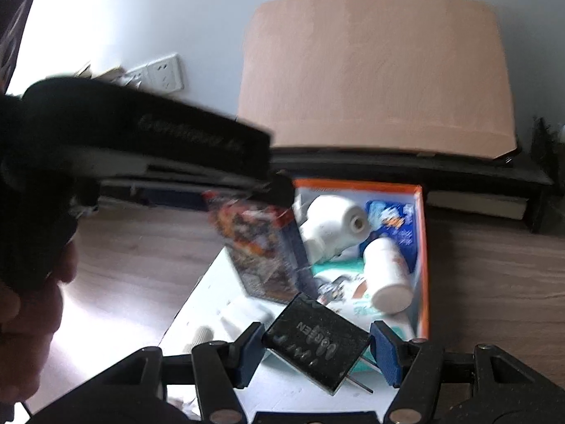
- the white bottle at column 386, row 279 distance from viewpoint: 21.7cm
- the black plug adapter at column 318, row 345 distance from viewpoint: 12.9cm
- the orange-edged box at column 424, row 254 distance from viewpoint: 25.9cm
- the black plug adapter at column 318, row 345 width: 4.0cm
